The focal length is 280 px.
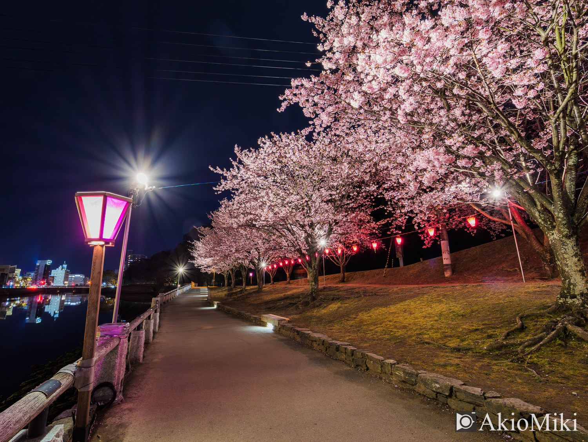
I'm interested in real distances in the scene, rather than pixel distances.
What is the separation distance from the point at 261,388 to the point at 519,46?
11879 millimetres

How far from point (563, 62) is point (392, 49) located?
388cm

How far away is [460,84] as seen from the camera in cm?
689

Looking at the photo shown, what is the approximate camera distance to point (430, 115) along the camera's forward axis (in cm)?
953

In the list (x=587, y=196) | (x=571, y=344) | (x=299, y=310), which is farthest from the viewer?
(x=299, y=310)

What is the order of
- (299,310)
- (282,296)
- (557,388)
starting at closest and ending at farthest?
(557,388) < (299,310) < (282,296)

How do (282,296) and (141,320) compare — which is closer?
(141,320)

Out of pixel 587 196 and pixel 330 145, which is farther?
pixel 330 145

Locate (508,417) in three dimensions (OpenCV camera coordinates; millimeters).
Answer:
(2804, 2563, 3666)

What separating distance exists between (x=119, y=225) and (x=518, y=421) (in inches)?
233

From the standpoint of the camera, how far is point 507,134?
30.4ft

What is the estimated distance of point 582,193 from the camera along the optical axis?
7266mm

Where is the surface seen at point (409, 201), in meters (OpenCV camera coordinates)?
(6.95, -1.19, 16.81)

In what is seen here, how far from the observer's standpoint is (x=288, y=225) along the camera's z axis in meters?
17.5

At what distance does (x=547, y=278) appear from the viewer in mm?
13664

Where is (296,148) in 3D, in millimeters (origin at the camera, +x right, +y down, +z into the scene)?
(137, -4616, 17781)

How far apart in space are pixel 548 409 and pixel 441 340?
3.75 meters

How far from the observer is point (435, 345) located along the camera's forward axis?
7.24m

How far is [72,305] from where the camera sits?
54.1m

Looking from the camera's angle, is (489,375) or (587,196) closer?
(489,375)

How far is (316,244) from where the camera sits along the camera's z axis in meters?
16.8

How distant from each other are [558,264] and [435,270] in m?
16.5

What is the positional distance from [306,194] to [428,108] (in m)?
8.72
